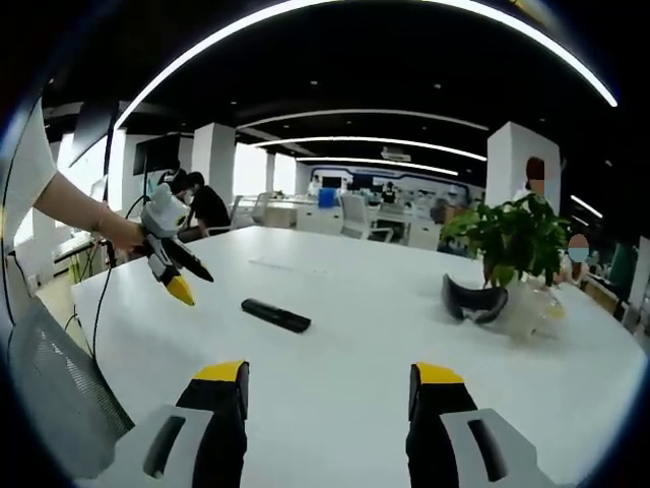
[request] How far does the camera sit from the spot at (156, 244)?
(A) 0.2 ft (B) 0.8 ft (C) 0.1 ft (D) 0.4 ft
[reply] B
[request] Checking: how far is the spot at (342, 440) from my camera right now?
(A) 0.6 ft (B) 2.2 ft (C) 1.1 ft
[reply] A
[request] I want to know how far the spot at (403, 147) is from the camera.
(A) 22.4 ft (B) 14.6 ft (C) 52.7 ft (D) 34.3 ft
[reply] B
